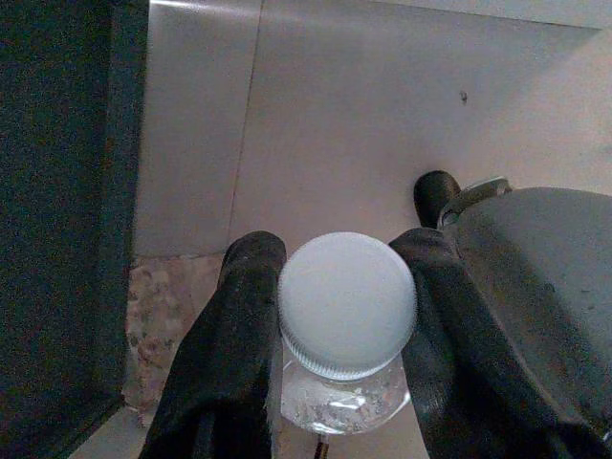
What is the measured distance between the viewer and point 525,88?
0.584 m

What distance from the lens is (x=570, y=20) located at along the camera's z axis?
53.9cm

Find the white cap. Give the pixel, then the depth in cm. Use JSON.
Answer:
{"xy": [346, 303], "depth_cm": 7.6}

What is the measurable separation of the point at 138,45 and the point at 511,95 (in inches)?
24.40

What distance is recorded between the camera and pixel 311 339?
0.075m

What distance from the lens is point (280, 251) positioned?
9.3 cm

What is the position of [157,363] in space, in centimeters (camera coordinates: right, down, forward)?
(-32.7, 28.9, 83.3)

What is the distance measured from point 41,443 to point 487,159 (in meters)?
0.951

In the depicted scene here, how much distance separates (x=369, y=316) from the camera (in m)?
0.075

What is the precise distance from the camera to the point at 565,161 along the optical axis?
0.588 m

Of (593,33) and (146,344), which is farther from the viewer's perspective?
(146,344)

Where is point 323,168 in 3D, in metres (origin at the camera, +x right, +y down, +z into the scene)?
(0.024, -0.103, 0.665)

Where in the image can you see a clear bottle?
(344,397)

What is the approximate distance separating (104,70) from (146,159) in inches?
6.47

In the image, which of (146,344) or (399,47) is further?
(146,344)

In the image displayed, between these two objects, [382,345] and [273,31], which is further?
[273,31]

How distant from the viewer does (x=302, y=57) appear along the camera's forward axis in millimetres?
640

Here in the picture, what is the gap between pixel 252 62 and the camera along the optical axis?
66.0 cm

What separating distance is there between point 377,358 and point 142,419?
0.962m
